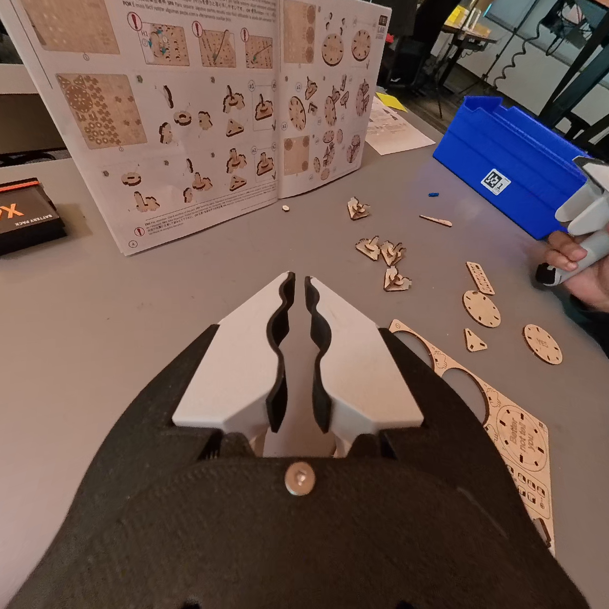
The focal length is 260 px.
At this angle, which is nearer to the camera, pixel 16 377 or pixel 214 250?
pixel 16 377

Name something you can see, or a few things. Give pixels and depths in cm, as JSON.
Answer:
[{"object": "grey tabletop", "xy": [99, 329], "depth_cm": 17.9}]

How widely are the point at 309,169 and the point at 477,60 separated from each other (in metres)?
6.03

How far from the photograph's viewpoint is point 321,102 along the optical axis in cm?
28.2

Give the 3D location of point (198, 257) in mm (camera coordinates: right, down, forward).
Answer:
(-98, -43, 236)

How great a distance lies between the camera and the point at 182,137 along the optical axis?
200mm

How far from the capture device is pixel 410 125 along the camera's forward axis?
23.52 inches

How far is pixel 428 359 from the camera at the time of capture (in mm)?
252

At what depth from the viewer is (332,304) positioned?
109mm

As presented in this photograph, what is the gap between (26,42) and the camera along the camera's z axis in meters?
0.13

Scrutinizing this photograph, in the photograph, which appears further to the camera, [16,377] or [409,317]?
[409,317]

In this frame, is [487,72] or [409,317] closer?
[409,317]

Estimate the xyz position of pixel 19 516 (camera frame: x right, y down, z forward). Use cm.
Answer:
(-14.0, 10.4, 12.6)

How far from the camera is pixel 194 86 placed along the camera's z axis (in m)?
0.19

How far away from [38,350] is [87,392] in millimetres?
43

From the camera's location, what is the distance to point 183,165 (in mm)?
211

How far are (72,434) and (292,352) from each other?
145 millimetres

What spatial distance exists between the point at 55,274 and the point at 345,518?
24.8cm
